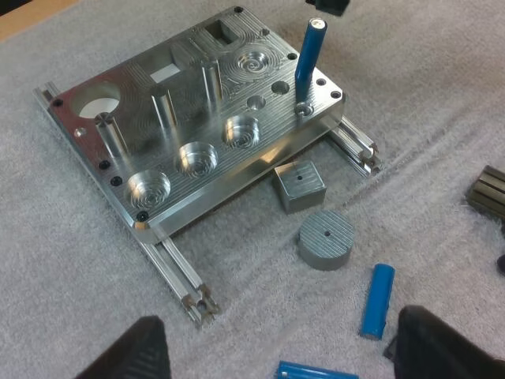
the blue cylinder at pixel 377,304 measured length:
7 cm.
